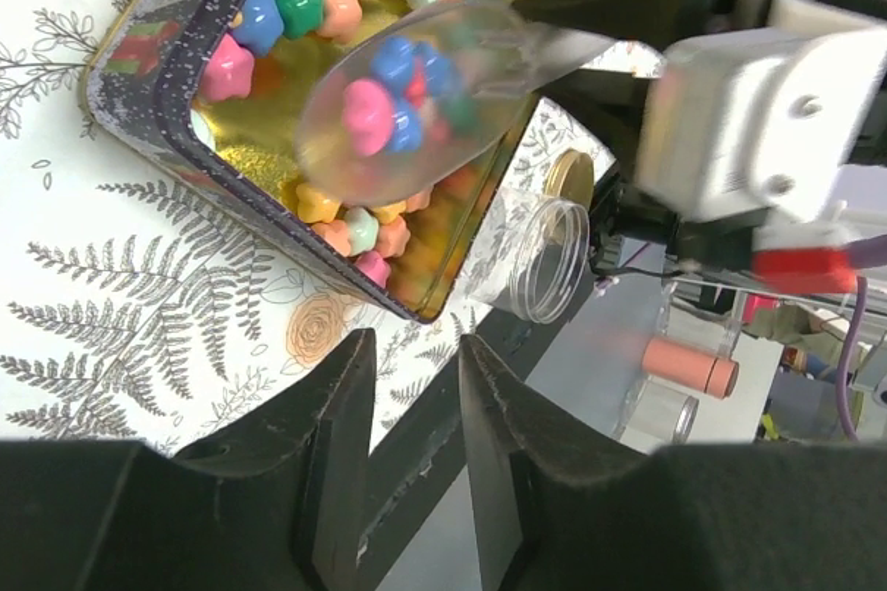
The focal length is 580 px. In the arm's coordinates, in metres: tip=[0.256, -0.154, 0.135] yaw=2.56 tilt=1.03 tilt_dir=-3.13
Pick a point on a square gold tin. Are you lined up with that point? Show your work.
Square gold tin: at (144, 75)
Spot straight below the gripper: (161, 252)
Error right in the image: about -0.016 m
Error up in the image: about 0.065 m
Image right, in the arm's axes = (cos(yaw), sin(yaw)) = (cos(2.56), sin(2.56)) = (-0.836, 0.549)
Image up, in the arm's axes = (-sin(yaw), cos(yaw)) = (-0.549, -0.836)
Move = error right * image right + error up * image up = -0.016 * (-0.836, 0.549) + 0.065 * (-0.549, -0.836) = (-0.022, -0.063) m
Target = tip + move = (0.256, -0.154) + (-0.022, -0.063) = (0.234, -0.217) m
Distance to move = sqrt((-0.022)^2 + (-0.063)^2) = 0.067 m
Lined up (within 0.02 m)? 0.067 >= 0.02, so no
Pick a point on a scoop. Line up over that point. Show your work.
Scoop: at (421, 100)
Spot straight below the gripper: (161, 252)
Error right in the image: about 0.061 m
Error up in the image: about 0.055 m
Image right, in the arm's axes = (cos(yaw), sin(yaw)) = (cos(2.56), sin(2.56)) = (-0.836, 0.549)
Image up, in the arm's axes = (-sin(yaw), cos(yaw)) = (-0.549, -0.836)
Move = error right * image right + error up * image up = 0.061 * (-0.836, 0.549) + 0.055 * (-0.549, -0.836) = (-0.081, -0.012) m
Target = tip + move = (0.256, -0.154) + (-0.081, -0.012) = (0.175, -0.166) m
Distance to move = sqrt((-0.081)^2 + (-0.012)^2) = 0.082 m
Lined up before the move (within 0.02 m)? 0.082 >= 0.02, so no
